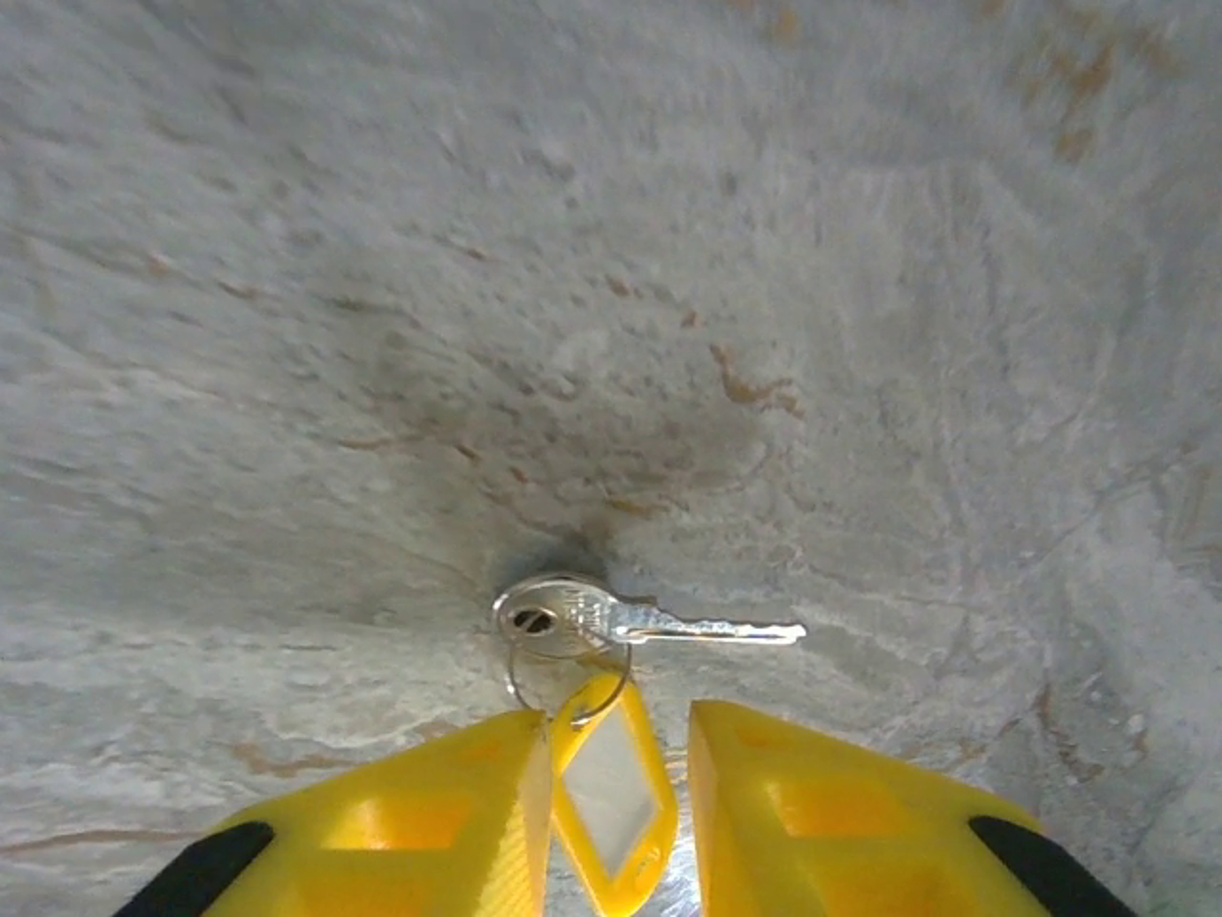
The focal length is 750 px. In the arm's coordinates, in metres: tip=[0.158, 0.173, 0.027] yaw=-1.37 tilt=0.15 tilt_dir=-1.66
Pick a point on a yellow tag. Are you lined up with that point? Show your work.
Yellow tag: at (613, 793)
Going straight down, the gripper lands at: (602, 645)
Offset right in the picture ~ 0.000 m
Offset up in the picture ~ -0.024 m
Picture right, in the arm's axes = (cos(yaw), sin(yaw)) = (cos(-1.37), sin(-1.37)) = (0.199, -0.980)
Picture up, in the arm's axes = (-sin(yaw), cos(yaw)) = (0.980, 0.199)
Move = offset right * picture right + offset up * picture up = 0.000 * (0.199, -0.980) + (-0.024) * (0.980, 0.199) = (-0.024, -0.005) m
New position = tip + move = (0.158, 0.173) + (-0.024, -0.005) = (0.134, 0.168) m
Distance to move = sqrt((-0.024)**2 + (-0.005)**2) = 0.025 m
Lined up (within 0.02 m)? 0.025 >= 0.02, so no
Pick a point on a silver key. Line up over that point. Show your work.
Silver key: at (566, 600)
Going straight down, the gripper lands at: (602, 645)
Offset right in the picture ~ -0.005 m
Offset up in the picture ~ 0.009 m
Picture right, in the arm's axes = (cos(yaw), sin(yaw)) = (cos(-1.37), sin(-1.37)) = (0.199, -0.980)
Picture up, in the arm's axes = (-sin(yaw), cos(yaw)) = (0.980, 0.199)
Move = offset right * picture right + offset up * picture up = -0.005 * (0.199, -0.980) + 0.009 * (0.980, 0.199) = (0.008, 0.007) m
New position = tip + move = (0.158, 0.173) + (0.008, 0.007) = (0.166, 0.180) m
Distance to move = sqrt(0.008**2 + 0.007**2) = 0.011 m
Lined up before the move (within 0.02 m)? 0.011 < 0.02, so yes
